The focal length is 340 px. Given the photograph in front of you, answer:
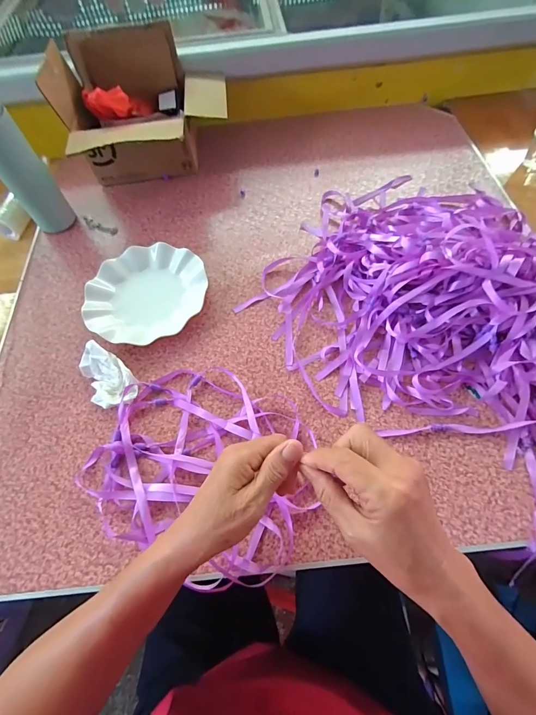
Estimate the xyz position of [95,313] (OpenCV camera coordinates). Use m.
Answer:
(-0.257, -0.066, 0.502)

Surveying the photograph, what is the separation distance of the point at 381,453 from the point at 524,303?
31.6cm

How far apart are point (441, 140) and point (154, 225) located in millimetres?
578

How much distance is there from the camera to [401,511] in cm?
23.0

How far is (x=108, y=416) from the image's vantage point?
44.7cm

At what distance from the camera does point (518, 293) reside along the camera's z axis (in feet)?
1.414

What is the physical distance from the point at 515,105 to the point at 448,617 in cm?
107.1

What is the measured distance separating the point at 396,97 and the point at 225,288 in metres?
0.591

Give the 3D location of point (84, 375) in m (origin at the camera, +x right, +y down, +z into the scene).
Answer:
(-0.253, 0.025, 0.467)

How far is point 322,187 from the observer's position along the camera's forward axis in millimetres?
623

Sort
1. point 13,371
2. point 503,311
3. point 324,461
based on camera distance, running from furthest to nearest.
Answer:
1. point 13,371
2. point 503,311
3. point 324,461

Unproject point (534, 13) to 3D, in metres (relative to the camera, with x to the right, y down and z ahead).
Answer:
(0.496, -0.639, 0.629)

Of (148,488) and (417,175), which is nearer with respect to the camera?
(148,488)

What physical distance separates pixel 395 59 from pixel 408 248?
484 millimetres

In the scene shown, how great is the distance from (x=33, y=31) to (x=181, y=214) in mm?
667

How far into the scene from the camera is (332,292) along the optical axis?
20.02 inches

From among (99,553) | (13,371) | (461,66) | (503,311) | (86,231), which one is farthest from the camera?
(461,66)

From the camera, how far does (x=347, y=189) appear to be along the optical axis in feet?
2.016

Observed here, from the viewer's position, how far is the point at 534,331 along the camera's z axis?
0.430 metres

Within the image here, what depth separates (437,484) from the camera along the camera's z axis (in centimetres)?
38.3

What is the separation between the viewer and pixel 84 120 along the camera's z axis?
61.1 cm

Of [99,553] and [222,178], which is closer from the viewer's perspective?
[99,553]
